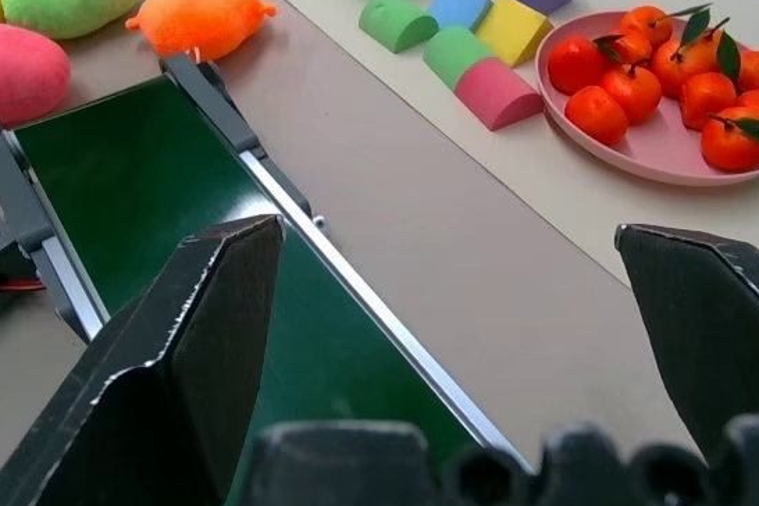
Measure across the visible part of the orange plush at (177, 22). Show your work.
True size ≈ 10.2 cm
Edge pixels: (127, 24), (264, 20)
Size in pixels = √((264 − 127)² + (24 − 20)²) = 137 px
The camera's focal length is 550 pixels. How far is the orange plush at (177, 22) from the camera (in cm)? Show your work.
Depth = focal length × true size ÷ size in pixels = 550 × 10.2 ÷ 137 = 40.9 cm
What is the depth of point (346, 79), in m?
0.414
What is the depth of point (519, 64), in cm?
43.2
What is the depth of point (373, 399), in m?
0.197
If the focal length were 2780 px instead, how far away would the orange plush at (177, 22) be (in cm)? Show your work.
Depth = focal length × true size ÷ size in pixels = 2780 × 10.2 ÷ 137 = 207.0 cm
